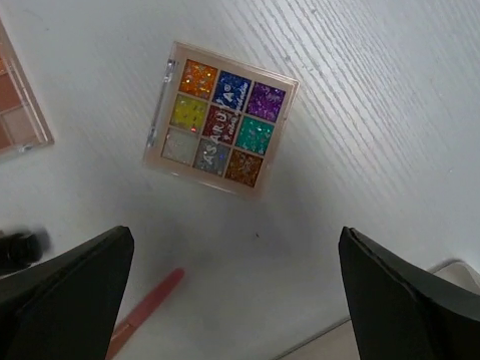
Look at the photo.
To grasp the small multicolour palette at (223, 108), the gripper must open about 71 millimeters.
